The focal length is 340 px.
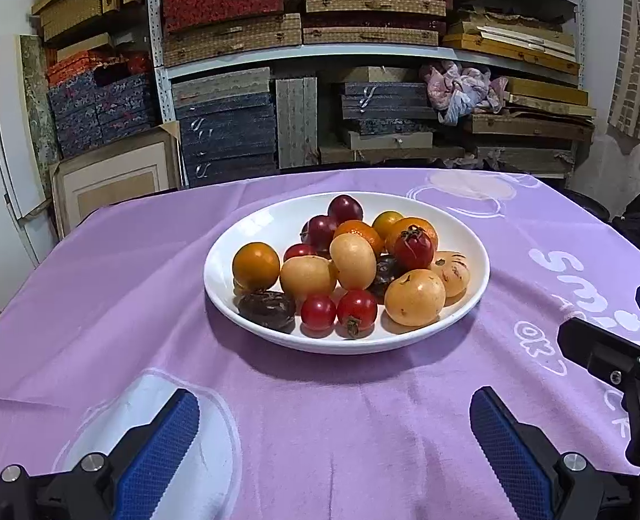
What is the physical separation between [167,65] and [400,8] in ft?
2.965

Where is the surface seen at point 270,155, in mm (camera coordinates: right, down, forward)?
(-205, -430, 1338)

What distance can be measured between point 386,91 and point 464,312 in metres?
1.246

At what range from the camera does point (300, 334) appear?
0.247m

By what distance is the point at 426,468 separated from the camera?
160mm

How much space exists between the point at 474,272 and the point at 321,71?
4.265 ft

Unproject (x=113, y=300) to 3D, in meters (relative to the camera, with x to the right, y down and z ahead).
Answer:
(-0.230, 0.039, 0.325)

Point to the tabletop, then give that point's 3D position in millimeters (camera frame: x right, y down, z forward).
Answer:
(334, 471), at (7, 120, 165)

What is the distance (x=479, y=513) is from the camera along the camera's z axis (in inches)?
5.09

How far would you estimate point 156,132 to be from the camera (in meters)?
1.140

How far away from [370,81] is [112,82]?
113.9 centimetres

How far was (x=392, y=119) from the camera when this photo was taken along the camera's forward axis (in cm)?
126.9

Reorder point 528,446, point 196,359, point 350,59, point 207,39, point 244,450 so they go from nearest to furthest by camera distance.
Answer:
point 528,446, point 244,450, point 196,359, point 207,39, point 350,59

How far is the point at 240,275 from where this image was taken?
25.8 cm

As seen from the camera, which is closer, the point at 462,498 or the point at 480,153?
the point at 462,498

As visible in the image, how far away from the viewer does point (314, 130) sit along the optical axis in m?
1.311

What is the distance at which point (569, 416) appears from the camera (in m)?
0.166
